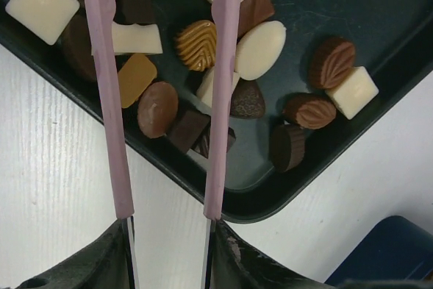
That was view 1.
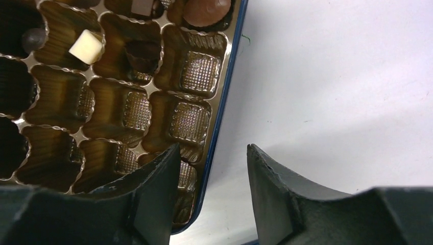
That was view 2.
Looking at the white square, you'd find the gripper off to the right in this shot.
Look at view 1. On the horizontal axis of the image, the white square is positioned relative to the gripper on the right.
